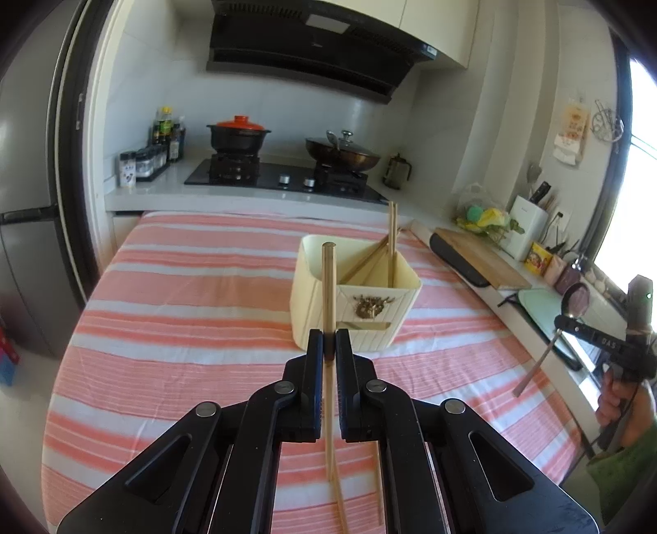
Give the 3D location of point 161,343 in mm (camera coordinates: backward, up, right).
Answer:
(-288, -99, -227)

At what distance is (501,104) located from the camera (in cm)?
74.6

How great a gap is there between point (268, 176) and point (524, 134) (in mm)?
1093

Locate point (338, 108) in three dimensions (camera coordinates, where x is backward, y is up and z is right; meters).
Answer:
(-1.079, 0.814, 0.063)

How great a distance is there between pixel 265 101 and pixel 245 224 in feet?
2.465

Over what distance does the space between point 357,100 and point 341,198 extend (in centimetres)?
67.6

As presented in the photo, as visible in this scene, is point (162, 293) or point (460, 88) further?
point (460, 88)

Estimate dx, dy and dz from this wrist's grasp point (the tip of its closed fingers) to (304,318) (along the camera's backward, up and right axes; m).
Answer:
(-0.197, -0.026, -0.028)

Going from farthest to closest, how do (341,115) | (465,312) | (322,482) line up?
(341,115), (465,312), (322,482)

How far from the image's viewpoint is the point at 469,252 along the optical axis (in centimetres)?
66.0

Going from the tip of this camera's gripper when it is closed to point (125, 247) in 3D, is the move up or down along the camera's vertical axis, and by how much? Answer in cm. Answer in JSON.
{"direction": "up", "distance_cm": 9.0}

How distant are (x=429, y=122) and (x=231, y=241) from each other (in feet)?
3.638

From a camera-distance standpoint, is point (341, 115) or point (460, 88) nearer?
point (460, 88)

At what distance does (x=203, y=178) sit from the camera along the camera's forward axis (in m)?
0.723

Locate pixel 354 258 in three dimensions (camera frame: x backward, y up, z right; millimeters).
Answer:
(-416, 23, 46)

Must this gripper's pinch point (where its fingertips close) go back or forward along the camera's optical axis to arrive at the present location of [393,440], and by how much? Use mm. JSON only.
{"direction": "back", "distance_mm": 75}

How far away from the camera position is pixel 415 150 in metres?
1.149

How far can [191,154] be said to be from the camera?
3.266 feet

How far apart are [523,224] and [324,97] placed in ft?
3.510

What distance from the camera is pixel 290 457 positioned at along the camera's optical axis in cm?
21.8

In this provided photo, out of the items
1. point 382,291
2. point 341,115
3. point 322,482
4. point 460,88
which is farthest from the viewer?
point 341,115

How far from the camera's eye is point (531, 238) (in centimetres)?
78.9

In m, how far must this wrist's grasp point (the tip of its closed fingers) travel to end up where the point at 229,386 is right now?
0.214

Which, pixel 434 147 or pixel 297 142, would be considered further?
pixel 297 142

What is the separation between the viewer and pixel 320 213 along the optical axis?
2.484ft

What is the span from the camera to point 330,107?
1.068m

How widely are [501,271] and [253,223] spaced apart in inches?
28.24
